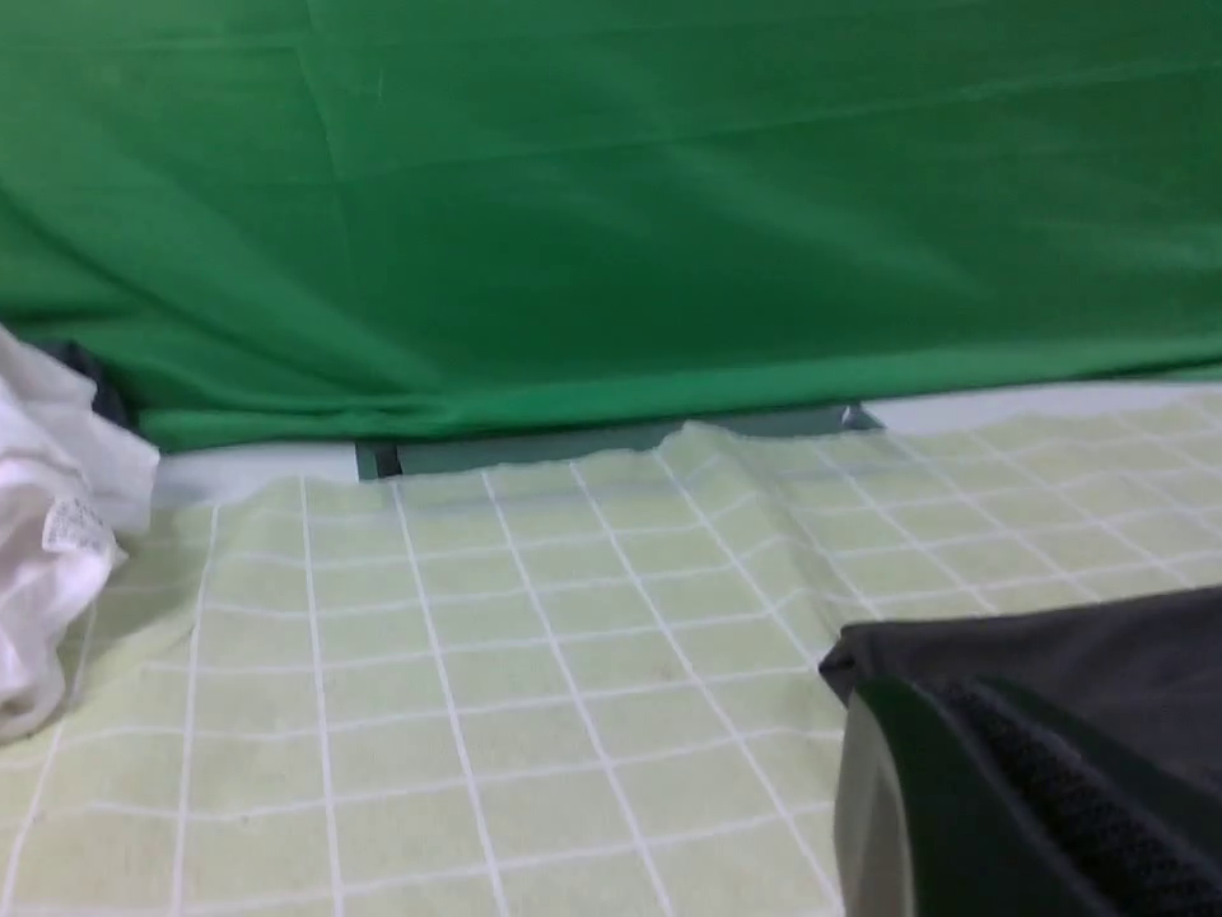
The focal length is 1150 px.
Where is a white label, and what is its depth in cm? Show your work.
Location: (73, 530)
Opposite edges: (44, 524), (107, 526)
Apparent span = sqrt((107 - 44)^2 + (526 - 524)^2) = 63 px
True span ≈ 2.4 cm
Depth = focal length * true span / apparent span = 1150 * 2.4 / 63 = 43.8 cm
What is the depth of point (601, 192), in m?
0.636
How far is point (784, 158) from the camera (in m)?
0.645
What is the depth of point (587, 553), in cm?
53.8
